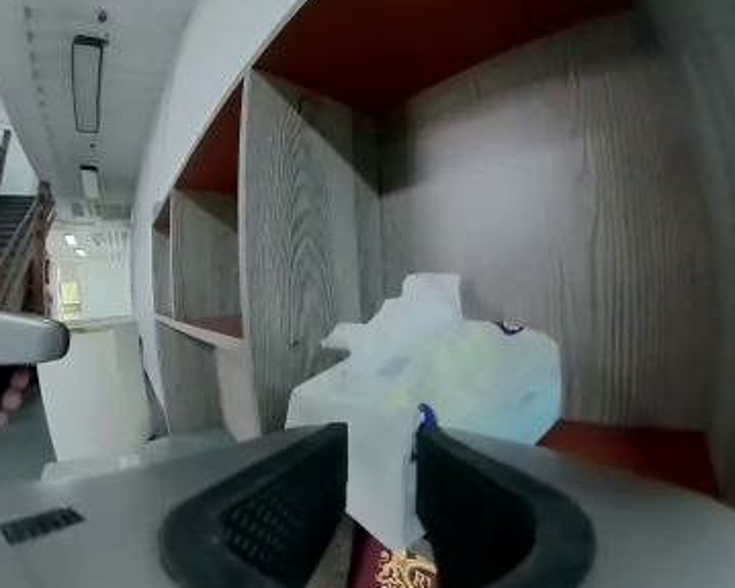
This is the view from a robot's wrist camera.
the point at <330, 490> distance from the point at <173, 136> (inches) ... 66.6
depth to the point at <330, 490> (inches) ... 3.9
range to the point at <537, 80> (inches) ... 6.5
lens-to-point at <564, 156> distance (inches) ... 6.4
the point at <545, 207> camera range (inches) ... 6.9
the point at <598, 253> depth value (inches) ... 6.0
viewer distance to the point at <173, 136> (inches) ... 49.3
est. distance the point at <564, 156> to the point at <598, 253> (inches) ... 2.5
